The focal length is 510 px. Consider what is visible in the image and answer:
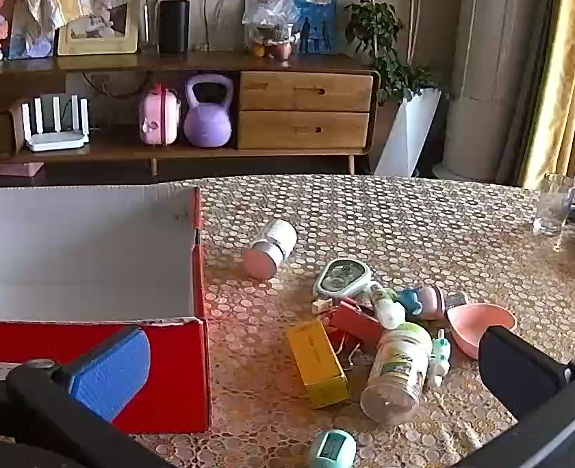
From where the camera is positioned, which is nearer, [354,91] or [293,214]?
[293,214]

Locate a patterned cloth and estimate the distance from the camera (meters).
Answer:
[456, 231], 0.669 meters

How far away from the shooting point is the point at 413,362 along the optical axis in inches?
14.77

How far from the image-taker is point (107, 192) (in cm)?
47.3

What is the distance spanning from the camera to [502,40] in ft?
5.727

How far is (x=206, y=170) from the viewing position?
2063 mm

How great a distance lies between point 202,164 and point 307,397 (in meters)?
1.796

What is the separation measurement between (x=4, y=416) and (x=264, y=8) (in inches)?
72.22

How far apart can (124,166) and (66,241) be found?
1628 mm

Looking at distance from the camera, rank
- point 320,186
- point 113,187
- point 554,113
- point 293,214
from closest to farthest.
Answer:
point 113,187 → point 293,214 → point 320,186 → point 554,113

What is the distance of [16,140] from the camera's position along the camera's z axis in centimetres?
167.1

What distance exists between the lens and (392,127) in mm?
1936

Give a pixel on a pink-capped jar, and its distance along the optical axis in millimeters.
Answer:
(270,247), 534 millimeters

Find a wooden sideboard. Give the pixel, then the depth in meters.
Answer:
(114, 121), 2.007 meters

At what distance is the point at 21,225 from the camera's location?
466mm

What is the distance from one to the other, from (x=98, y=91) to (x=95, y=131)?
6.78 inches

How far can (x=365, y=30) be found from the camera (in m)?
1.895

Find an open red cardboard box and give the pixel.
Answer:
(32, 348)

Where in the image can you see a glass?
(553, 203)

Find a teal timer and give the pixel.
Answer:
(333, 451)

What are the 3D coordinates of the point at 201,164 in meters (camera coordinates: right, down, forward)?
(-0.356, -0.283, 2.086)

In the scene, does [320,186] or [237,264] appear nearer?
[237,264]

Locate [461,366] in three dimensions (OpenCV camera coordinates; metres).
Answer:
(0.154, 0.120, 0.432)
